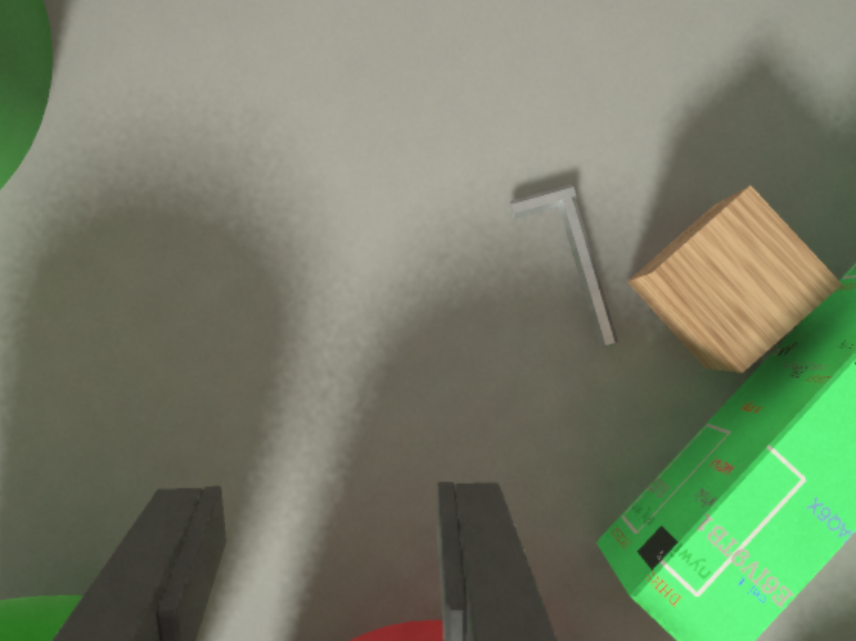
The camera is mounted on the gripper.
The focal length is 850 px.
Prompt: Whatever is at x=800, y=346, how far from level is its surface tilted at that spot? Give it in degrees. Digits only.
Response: 90

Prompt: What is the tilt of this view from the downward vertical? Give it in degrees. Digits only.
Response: 3

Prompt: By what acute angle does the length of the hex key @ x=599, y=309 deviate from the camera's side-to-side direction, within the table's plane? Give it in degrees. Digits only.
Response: 74

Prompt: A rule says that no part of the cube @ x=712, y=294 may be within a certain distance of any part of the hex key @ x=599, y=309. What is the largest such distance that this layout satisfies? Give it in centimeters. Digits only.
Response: 0.7

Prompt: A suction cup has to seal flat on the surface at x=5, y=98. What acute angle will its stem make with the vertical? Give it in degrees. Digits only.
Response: 85

